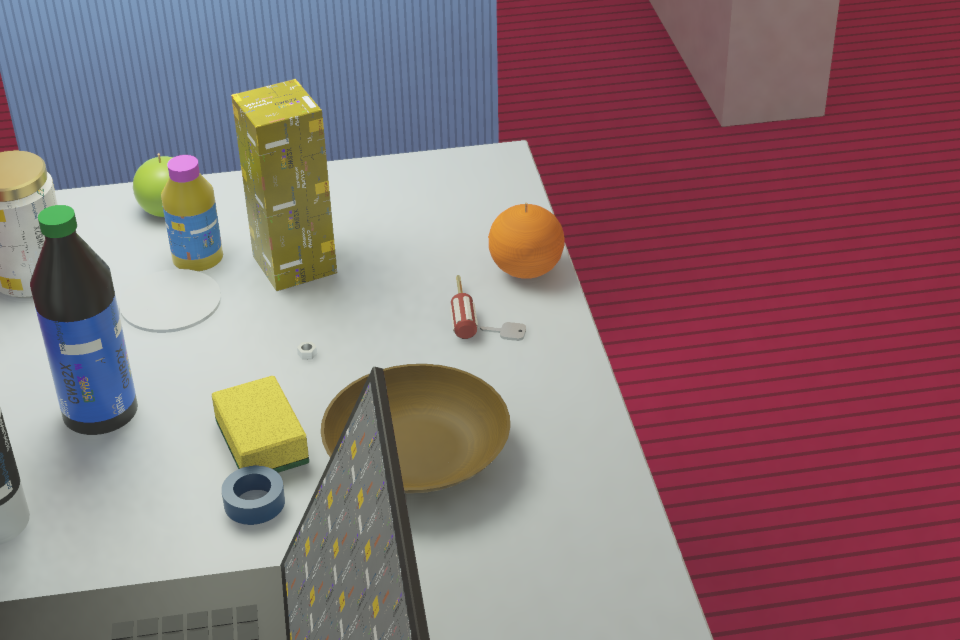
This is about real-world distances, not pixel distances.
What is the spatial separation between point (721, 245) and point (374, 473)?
1685mm

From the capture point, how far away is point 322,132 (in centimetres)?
147.1

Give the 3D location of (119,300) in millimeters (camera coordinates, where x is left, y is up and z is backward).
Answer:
(359, 19, -1546)

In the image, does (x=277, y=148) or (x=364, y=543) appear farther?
(x=277, y=148)

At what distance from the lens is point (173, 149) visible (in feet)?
6.512

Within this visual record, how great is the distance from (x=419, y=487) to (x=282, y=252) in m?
0.352

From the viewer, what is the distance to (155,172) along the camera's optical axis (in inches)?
63.95

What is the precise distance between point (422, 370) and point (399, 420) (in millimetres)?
51

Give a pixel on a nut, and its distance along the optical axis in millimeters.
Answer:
[307, 350], 1476 millimeters

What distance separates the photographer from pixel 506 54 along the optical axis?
3229mm

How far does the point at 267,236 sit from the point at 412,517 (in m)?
0.363

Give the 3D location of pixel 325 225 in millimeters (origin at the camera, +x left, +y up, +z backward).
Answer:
(153, 93, -1533)

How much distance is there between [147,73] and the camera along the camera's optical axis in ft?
6.282

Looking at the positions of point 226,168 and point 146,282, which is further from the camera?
point 226,168

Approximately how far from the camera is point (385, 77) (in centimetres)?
197.4

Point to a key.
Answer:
[509,331]

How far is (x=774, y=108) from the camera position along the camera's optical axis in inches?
116.95

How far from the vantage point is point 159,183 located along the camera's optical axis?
1.621 m

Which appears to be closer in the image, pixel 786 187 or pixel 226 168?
pixel 226 168
